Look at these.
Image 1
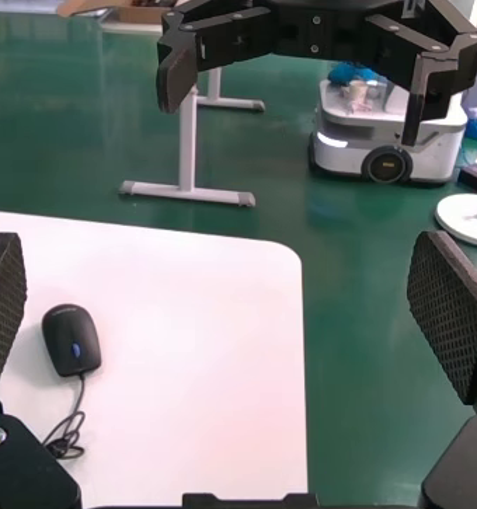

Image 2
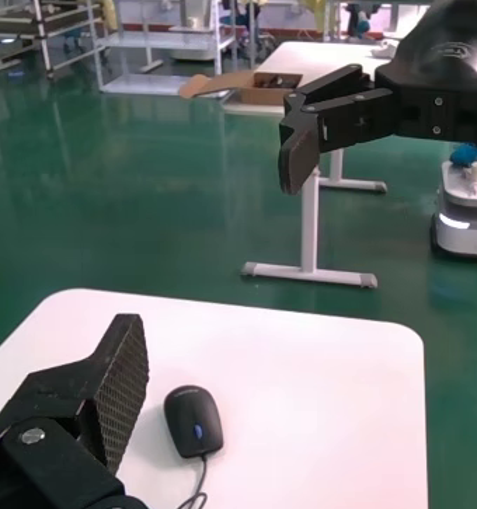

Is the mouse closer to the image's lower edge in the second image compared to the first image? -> Yes
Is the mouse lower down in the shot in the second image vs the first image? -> Yes
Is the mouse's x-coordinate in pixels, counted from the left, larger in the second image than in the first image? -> Yes
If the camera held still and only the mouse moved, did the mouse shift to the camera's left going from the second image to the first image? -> Yes
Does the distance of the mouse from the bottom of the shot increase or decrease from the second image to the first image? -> Increase
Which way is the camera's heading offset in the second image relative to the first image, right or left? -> Left
